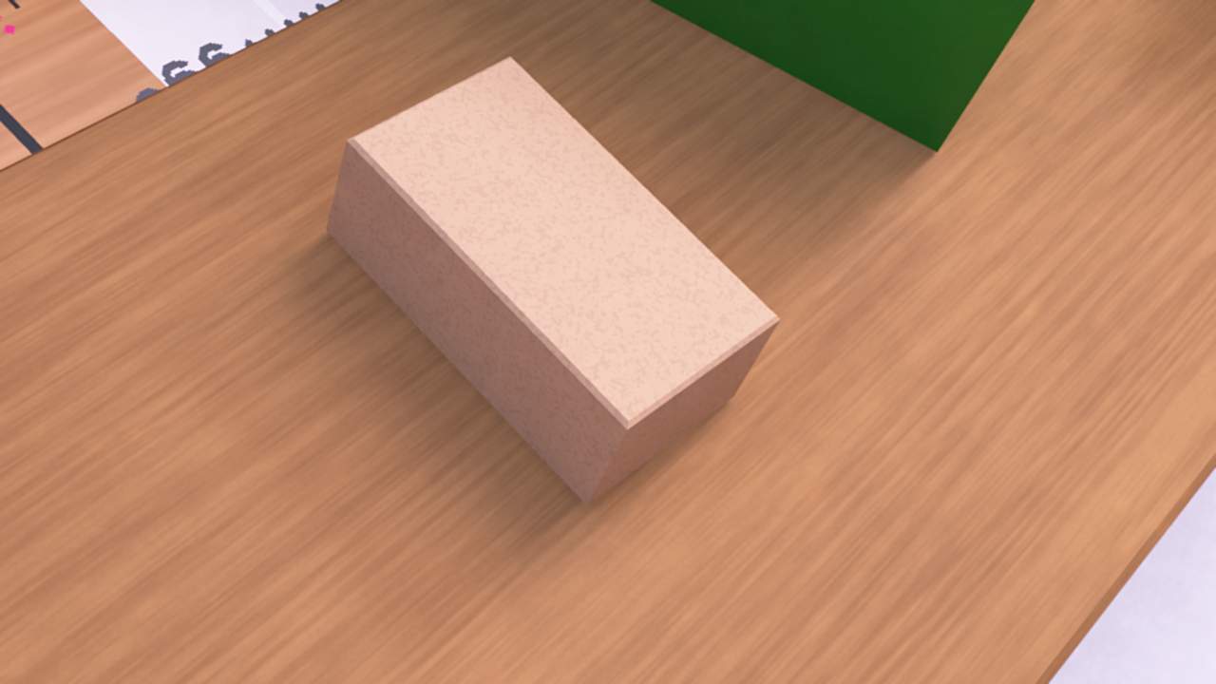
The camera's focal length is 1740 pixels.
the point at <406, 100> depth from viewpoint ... 334 mm
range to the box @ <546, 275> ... 285 mm
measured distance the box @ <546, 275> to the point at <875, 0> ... 103 mm
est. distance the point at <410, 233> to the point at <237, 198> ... 39 mm
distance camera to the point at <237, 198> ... 310 mm
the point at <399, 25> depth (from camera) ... 345 mm
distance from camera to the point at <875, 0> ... 344 mm
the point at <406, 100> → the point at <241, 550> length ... 102 mm
